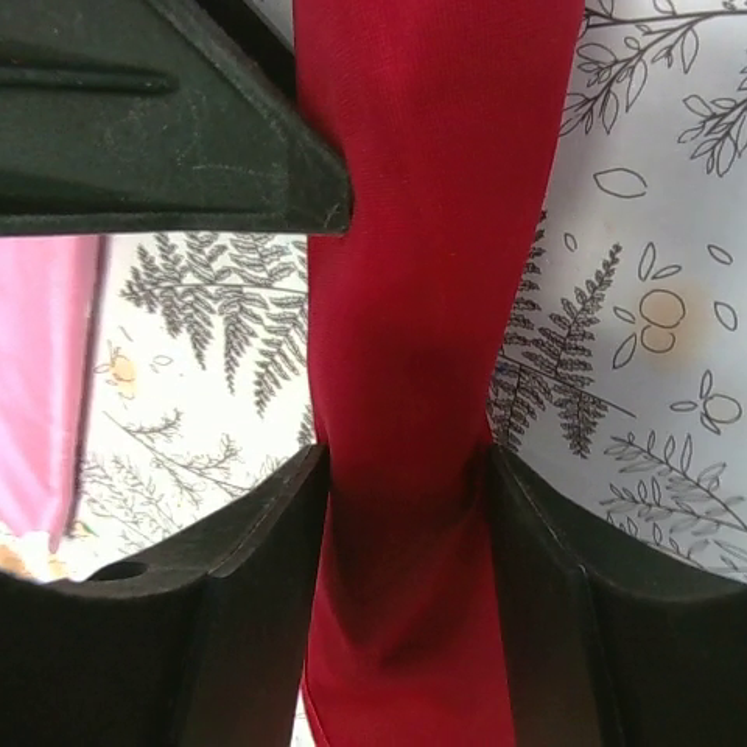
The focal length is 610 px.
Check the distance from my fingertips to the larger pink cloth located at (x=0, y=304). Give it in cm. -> 17.9
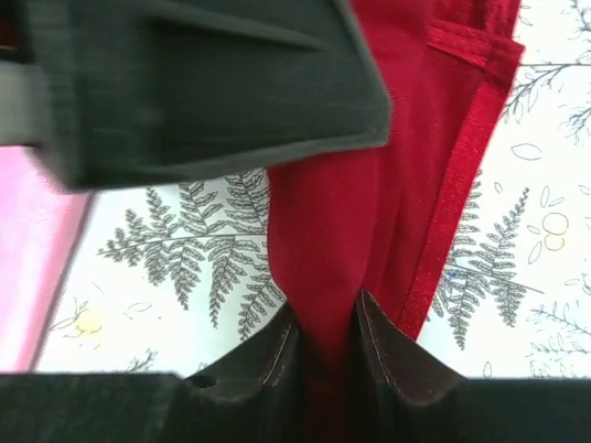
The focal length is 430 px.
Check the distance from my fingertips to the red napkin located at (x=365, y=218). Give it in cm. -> 4.6
